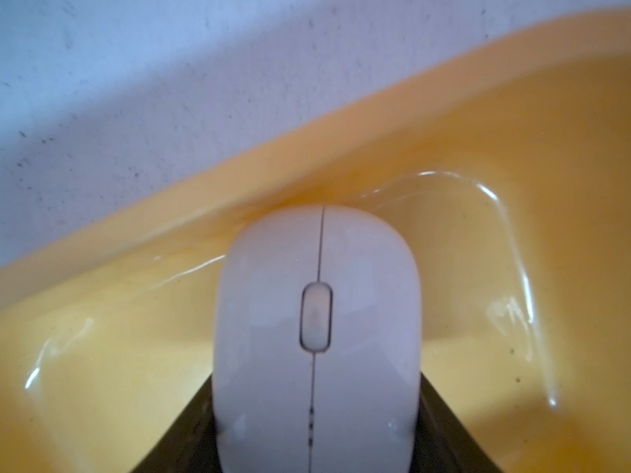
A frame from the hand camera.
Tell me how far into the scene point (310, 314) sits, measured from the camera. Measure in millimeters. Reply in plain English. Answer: Point (310, 314) is at a depth of 72 millimeters.
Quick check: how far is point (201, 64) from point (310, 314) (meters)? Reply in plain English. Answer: Straight-line distance, point (201, 64) to point (310, 314): 0.098 meters.
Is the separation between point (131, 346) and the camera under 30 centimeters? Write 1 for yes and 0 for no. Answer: 1
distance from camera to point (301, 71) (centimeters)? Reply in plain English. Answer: The estimated depth of point (301, 71) from the camera is 10.4 centimeters.
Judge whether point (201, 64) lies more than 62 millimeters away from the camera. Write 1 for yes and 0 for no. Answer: 1
